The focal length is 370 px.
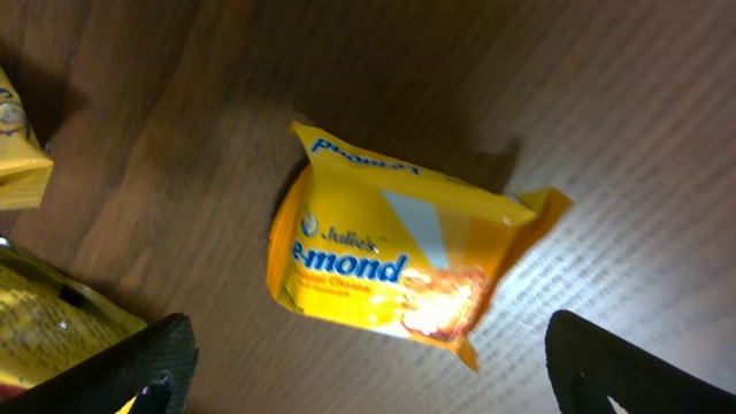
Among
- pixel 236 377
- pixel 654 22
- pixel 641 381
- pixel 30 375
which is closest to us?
pixel 641 381

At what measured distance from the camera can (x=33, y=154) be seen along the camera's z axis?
0.342 feet

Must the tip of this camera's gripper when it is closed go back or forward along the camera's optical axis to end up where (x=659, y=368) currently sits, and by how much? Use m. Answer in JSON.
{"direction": "back", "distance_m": 0.031}

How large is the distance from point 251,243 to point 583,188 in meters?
0.110

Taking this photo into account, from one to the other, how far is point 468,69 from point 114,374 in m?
0.107

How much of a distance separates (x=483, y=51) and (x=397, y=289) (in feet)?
0.228

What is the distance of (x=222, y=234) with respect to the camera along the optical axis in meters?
0.133

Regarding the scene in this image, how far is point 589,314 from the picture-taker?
12.7 centimetres

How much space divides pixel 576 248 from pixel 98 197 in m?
0.166

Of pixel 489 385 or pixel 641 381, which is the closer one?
pixel 641 381

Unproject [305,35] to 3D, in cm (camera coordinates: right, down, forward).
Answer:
(-1.7, -4.9, 10.6)

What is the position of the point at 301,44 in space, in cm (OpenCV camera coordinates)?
(-1.8, -4.6, 10.7)

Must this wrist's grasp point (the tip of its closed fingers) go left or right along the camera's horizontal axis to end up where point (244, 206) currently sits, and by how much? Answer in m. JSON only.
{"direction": "left", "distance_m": 0.041}

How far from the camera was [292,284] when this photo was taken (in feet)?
0.360

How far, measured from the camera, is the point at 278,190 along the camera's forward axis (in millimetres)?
124

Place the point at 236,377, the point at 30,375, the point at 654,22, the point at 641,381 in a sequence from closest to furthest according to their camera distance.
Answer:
the point at 641,381, the point at 654,22, the point at 30,375, the point at 236,377

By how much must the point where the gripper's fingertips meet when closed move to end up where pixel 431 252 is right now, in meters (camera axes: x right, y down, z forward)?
(0.018, -0.022, 0.004)

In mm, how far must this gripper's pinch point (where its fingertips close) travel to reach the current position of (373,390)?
69

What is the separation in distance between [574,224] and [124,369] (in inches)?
4.82

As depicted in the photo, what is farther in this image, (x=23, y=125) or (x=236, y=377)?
(x=236, y=377)

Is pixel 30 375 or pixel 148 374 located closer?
pixel 148 374

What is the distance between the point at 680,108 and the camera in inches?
3.96

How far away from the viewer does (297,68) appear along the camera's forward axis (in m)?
0.109

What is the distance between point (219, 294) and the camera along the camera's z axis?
0.470ft

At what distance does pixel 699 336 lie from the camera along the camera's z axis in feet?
0.409

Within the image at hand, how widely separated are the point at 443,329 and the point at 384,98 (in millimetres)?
69

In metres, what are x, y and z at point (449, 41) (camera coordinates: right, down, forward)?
(0.023, -0.045, 0.102)
